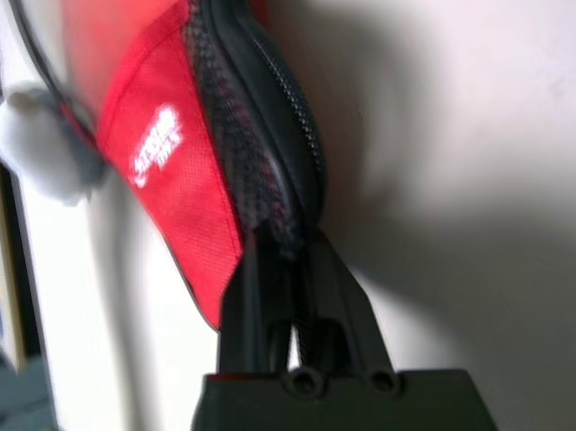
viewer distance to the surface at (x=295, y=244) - 115 mm.
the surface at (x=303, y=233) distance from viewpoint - 116 mm.
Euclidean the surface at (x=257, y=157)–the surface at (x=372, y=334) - 62 mm.
